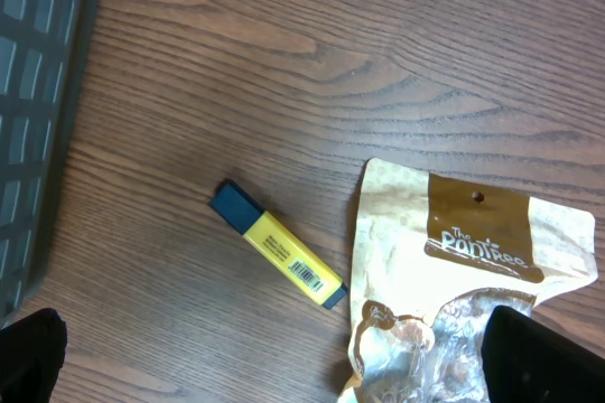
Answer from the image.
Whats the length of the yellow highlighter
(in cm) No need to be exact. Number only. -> 11
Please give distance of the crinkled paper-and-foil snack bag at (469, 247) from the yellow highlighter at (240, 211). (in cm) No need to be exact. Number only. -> 15
